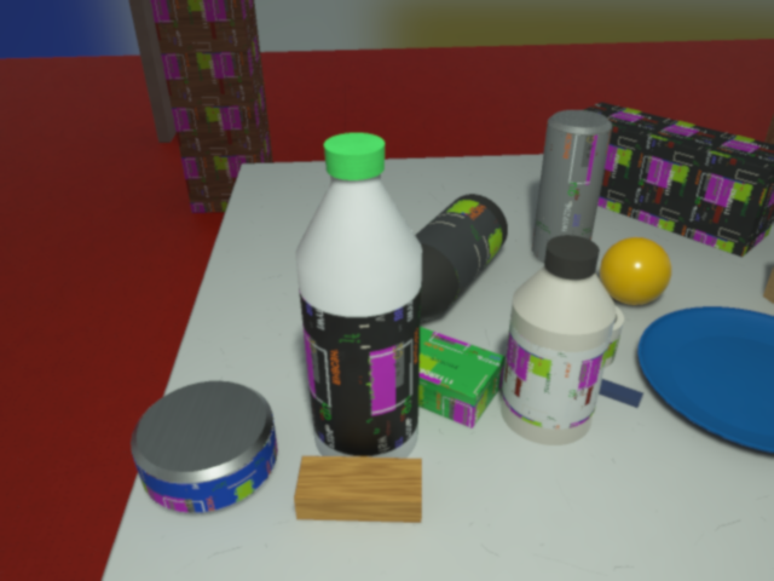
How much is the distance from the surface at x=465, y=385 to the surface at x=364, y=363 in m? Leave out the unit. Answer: 0.10
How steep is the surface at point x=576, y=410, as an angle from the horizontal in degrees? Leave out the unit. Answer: 90
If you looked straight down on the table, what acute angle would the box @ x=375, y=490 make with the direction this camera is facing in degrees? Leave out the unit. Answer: 87
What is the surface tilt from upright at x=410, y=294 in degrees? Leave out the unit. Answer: 0
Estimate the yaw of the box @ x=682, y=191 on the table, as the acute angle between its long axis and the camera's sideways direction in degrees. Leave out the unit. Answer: 47
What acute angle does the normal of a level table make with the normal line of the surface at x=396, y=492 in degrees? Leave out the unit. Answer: 0
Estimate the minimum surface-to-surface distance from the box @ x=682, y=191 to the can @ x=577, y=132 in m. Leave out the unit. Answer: 0.09
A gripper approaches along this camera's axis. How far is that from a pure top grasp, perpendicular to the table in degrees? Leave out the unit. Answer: 56
